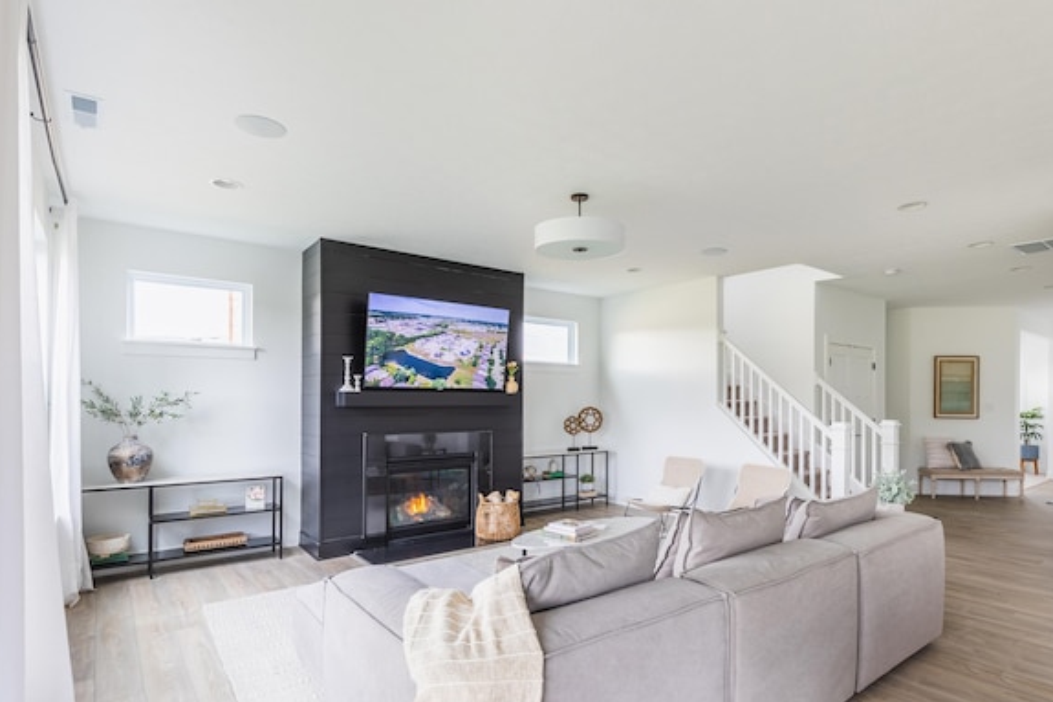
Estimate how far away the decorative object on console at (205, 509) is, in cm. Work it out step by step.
Opposite edges: (188, 511), (227, 507)
Real span ≈ 32.0 cm
Span in the image = √((227 - 188)² + (511 - 507)²) = 39 px
Focal length ≈ 580 px
Distance from the camera = focal length · real span / span in the image = 580 · 32.0 / 39 = 475.9 cm
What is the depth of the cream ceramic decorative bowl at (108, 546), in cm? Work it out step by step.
Opposite edges: (86, 546), (130, 542)
Real span ≈ 33.1 cm
Span in the image = √((130 - 86)² + (546 - 542)²) = 44 px
Distance from the camera = focal length · real span / span in the image = 580 · 33.1 / 44 = 436.3 cm
